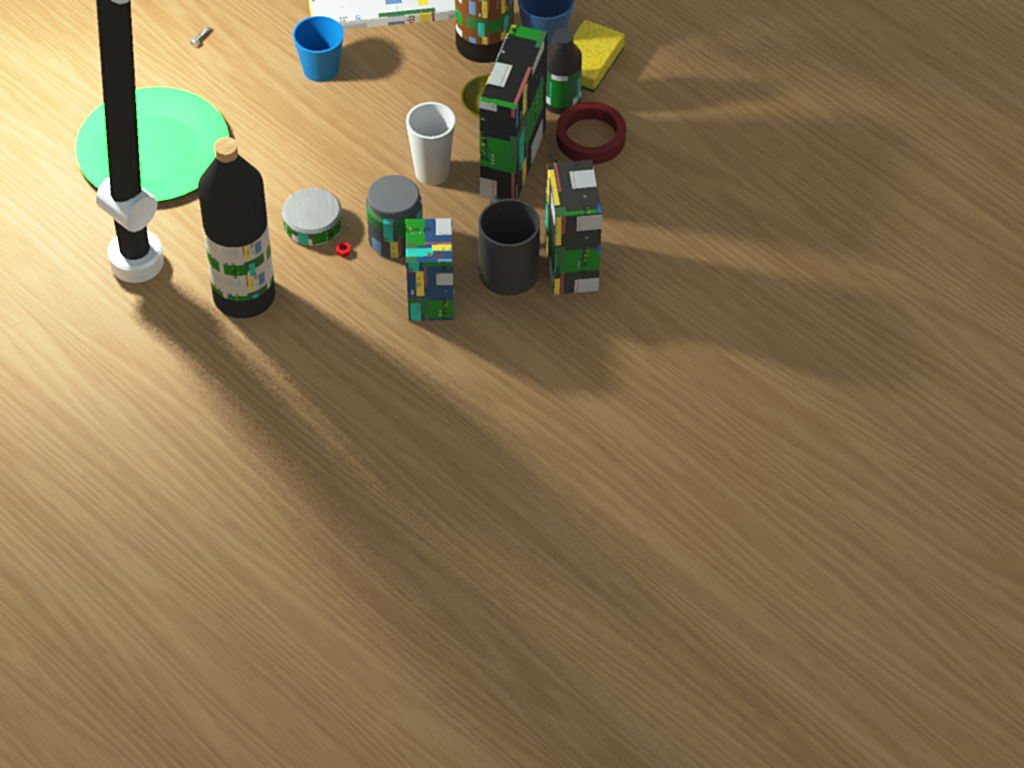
the can at 312,216 to the bottle at 236,233 dist (cm): 23
the bottle at 236,233 depth estimate (cm): 355
the cup at 431,141 camera distance (cm): 375
estimated depth of point 709,592 (cm): 343
straight-line distance the cup at 431,141 to point 397,281 (cm): 20
sensor-to-can at 312,216 distance (cm): 376
measured depth of point 892,433 (cm): 358
distance from point 176,111 to point 154,4 (cm): 23
